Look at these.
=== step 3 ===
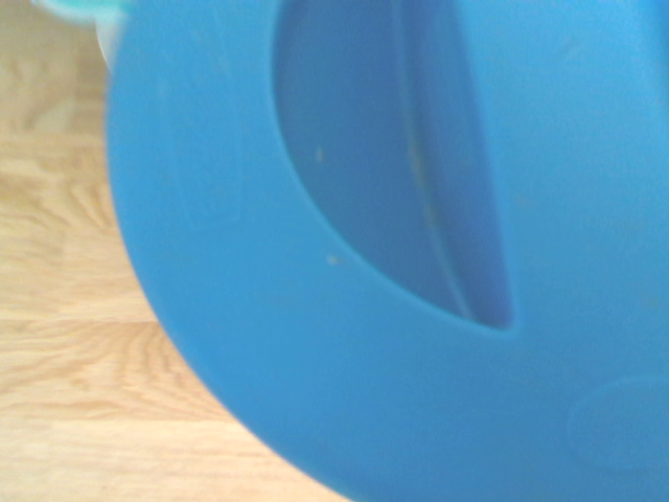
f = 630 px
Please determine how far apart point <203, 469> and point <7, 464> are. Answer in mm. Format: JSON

{"value_mm": 101}

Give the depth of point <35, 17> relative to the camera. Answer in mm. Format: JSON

{"value_mm": 361}

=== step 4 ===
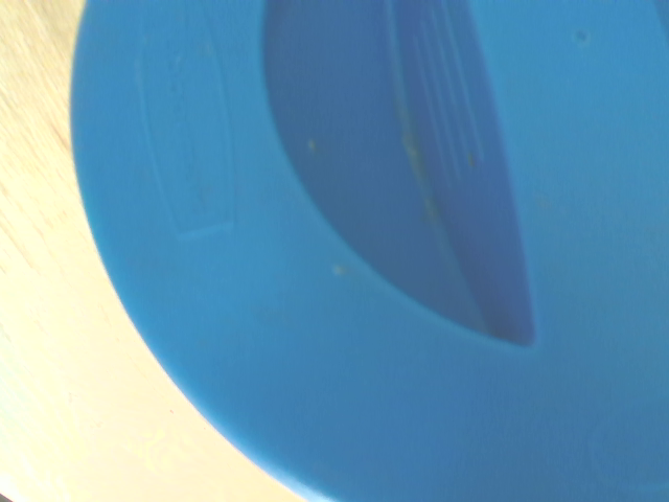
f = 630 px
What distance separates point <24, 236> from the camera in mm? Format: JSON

{"value_mm": 358}

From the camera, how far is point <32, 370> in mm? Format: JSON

{"value_mm": 439}

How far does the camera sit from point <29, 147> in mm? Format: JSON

{"value_mm": 322}

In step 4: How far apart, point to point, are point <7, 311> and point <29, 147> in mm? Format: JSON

{"value_mm": 125}

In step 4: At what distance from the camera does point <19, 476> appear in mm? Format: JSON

{"value_mm": 530}

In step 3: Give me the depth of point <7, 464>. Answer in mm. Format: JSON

{"value_mm": 331}

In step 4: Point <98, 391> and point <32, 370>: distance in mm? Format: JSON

{"value_mm": 52}

